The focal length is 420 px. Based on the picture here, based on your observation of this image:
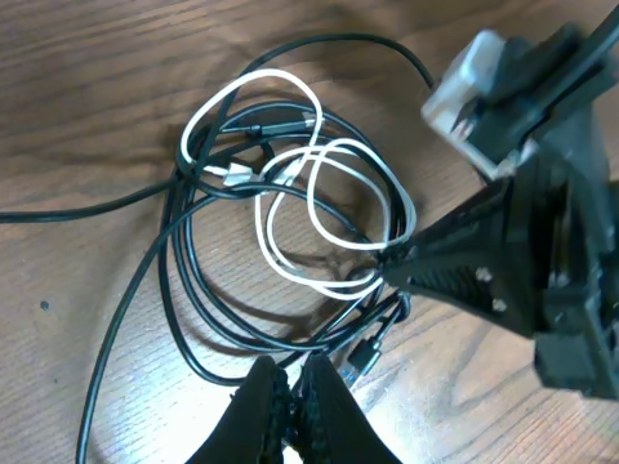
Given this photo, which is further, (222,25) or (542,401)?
(542,401)

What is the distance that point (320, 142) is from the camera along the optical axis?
0.265 m

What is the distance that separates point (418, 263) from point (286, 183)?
0.316 ft

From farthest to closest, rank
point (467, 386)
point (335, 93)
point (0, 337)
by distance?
1. point (467, 386)
2. point (335, 93)
3. point (0, 337)

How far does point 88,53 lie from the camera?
0.754 ft

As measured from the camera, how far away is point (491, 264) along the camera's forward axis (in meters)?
0.171

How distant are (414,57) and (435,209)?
0.108 m

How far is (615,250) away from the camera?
149 mm

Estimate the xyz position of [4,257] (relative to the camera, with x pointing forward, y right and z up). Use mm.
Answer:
(211, -159, -13)

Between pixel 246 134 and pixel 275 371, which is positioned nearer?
pixel 275 371

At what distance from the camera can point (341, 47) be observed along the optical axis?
0.284 meters

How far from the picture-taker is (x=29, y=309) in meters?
0.214

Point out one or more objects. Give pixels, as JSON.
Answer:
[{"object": "black cable", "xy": [178, 338]}]

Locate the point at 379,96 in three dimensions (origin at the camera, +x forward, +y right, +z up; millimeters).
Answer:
(292, 48, 94)

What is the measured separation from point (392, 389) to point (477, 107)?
0.685ft

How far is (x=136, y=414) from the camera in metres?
0.229

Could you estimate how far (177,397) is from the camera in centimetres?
23.7

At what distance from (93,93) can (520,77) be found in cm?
21.3
